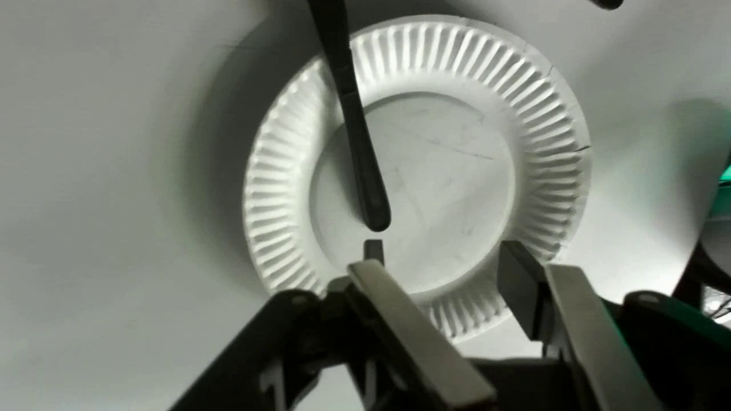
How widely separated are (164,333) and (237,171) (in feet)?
0.404

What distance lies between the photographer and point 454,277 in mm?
304

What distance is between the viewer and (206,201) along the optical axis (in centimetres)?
25.7

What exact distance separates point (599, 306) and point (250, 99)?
20.5 centimetres

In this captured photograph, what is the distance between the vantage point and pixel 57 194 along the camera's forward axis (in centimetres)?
24.2

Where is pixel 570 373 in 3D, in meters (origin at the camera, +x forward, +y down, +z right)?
(0.092, 0.036, 0.044)

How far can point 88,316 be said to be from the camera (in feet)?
0.879

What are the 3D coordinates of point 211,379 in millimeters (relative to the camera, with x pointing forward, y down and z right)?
(83, 34, -31)

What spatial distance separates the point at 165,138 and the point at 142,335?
0.133 m

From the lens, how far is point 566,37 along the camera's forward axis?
0.266m

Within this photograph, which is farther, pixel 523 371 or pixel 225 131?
pixel 225 131

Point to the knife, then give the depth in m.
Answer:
[355, 126], 0.249 m

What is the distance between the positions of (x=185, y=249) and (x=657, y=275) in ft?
1.162

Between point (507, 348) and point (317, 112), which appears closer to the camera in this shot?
point (317, 112)

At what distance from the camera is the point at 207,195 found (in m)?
0.256

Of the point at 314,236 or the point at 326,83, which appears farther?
the point at 314,236

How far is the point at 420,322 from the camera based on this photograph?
9.7 cm

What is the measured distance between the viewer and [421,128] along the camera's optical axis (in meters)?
0.266
